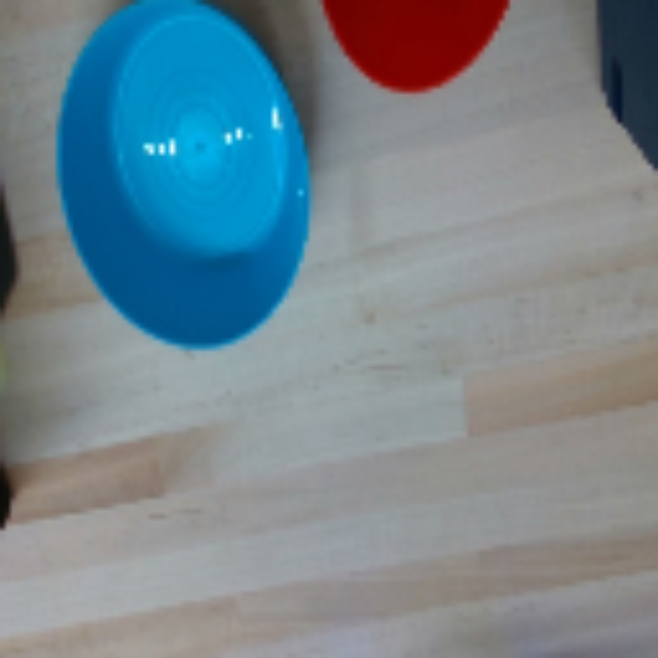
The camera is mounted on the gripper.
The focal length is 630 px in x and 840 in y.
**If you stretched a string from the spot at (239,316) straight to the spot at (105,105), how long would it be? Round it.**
about 11 centimeters

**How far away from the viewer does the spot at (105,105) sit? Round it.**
about 34 centimeters

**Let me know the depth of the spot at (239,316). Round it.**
about 34 centimeters

